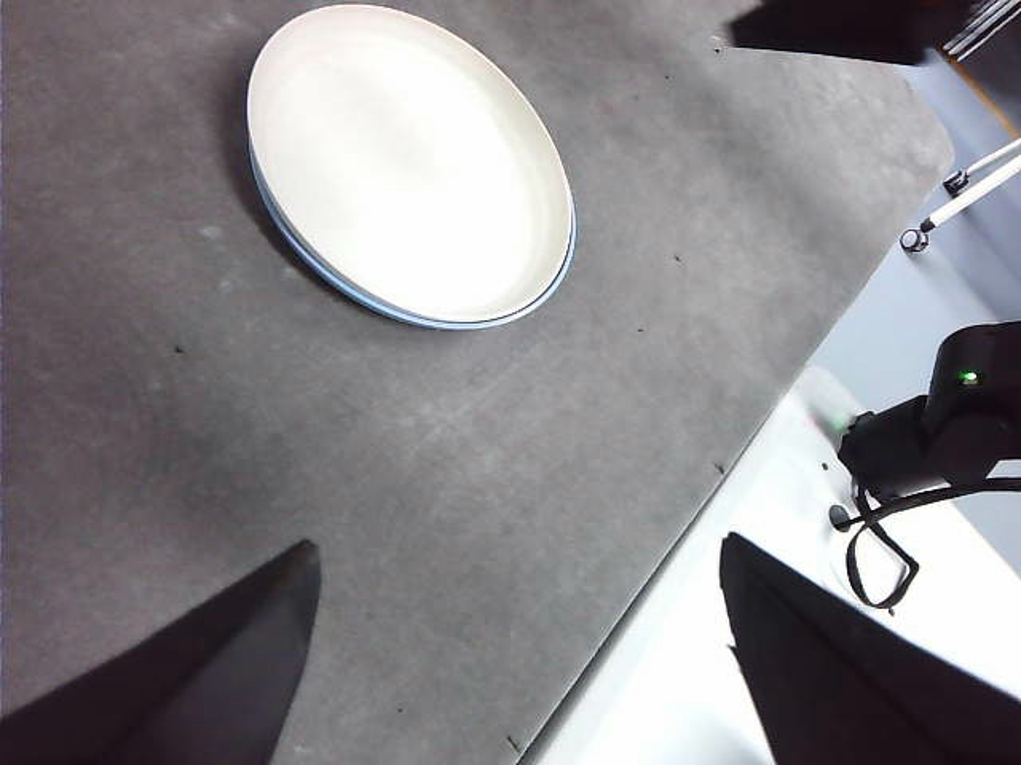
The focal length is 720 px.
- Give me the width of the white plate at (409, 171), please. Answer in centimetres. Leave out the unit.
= 21.2
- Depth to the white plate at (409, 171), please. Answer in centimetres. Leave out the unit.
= 45.3
